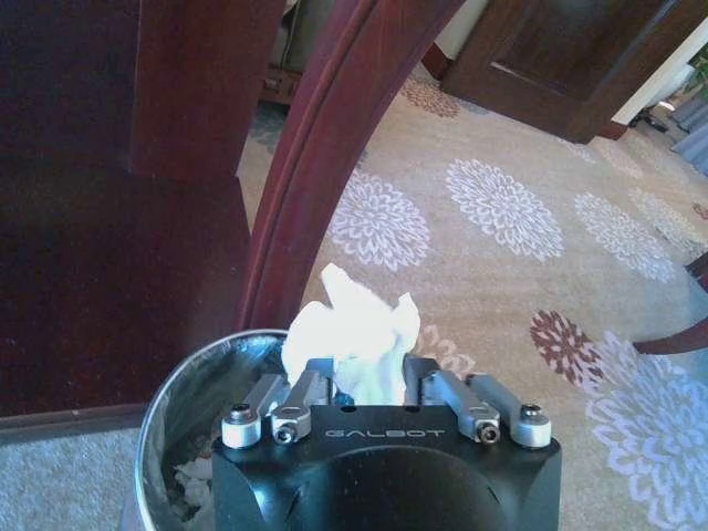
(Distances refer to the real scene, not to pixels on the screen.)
Q1. What is the Euclidean distance between point (64, 117) and point (398, 129)?
A1. approximately 98.5cm

Q2. Which lies at a shorter distance from the camera: point (122, 132) or point (618, 219)?
A2. point (122, 132)

Q3. Point (398, 129) and point (636, 352): which is further from the camera?
A3. point (398, 129)

Q4. How far away does point (175, 60) sit from the point where this was shot?
A4. approximately 61.3cm

Q5. Give an estimate of the distance between point (618, 219) and point (235, 208).
A5. approximately 153.9cm

Q6. Report the depth value at point (64, 117).
A6. approximately 63.7cm

Q7. How far apart, point to point, are point (122, 132) and point (636, 352)?
A7. approximately 127.6cm

Q8. how far away is point (235, 208) from the camera in this shot
A8. approximately 78.0cm

